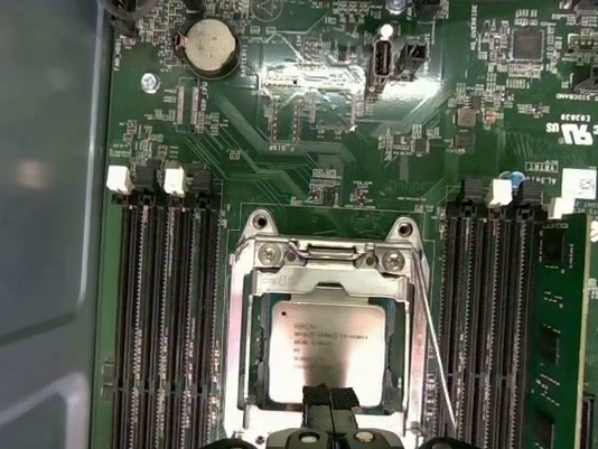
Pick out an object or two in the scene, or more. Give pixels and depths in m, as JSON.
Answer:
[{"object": "cpu", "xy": [328, 335], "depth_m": 0.163}]

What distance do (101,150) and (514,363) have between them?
17.8cm

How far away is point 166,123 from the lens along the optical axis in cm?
17.5

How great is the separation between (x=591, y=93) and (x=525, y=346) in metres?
0.101

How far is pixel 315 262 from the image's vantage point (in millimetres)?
165

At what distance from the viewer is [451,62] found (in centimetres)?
17.2

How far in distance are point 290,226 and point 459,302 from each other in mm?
71

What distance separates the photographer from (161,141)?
17.5cm

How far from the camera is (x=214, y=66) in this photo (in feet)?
0.553

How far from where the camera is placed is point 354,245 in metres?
0.165

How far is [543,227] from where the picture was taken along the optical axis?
0.522 feet

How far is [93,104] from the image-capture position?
0.555 ft

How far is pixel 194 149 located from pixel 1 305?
0.276 feet

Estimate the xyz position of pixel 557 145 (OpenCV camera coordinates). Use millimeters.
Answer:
(100, -31, 170)

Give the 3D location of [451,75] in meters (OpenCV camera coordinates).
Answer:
(0.059, -0.058, 0.172)
